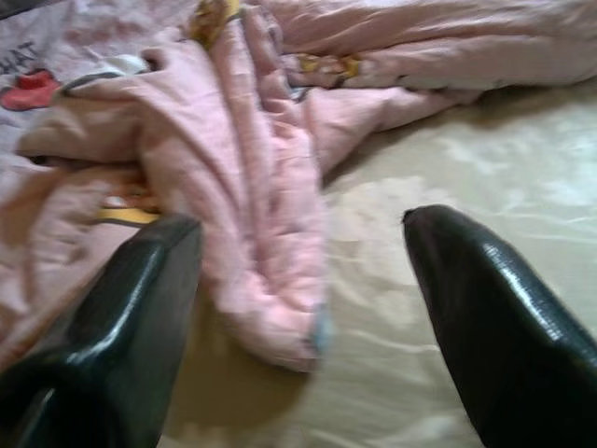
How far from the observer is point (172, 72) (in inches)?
11.09

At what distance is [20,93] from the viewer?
1.324 ft

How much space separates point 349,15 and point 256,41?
128 mm

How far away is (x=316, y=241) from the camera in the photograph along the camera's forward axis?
0.278 metres

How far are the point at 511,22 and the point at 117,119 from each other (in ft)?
1.339

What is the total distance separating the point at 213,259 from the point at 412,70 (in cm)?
30.6

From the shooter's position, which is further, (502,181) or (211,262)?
(502,181)

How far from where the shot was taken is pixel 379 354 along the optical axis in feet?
0.788

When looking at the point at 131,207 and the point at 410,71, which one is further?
the point at 410,71

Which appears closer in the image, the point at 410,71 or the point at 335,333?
the point at 335,333

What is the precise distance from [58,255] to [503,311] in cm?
24.7

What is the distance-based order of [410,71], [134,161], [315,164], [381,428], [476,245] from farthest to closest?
[410,71], [315,164], [134,161], [381,428], [476,245]

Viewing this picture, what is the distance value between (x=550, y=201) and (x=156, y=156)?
33.4cm

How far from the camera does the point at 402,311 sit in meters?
0.258

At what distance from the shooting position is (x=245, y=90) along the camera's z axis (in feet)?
1.023

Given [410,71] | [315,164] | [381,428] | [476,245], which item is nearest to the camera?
[476,245]

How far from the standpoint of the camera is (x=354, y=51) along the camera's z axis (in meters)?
0.419

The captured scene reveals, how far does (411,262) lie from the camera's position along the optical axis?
0.339 feet

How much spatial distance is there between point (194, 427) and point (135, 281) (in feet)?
0.674

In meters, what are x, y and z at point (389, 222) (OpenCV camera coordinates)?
(0.079, 0.002, 0.313)

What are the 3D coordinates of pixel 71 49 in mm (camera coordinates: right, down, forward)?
(-268, -204, 450)

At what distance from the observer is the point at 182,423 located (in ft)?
0.757

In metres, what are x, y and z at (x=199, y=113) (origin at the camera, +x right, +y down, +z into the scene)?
(-0.069, -0.076, 0.269)
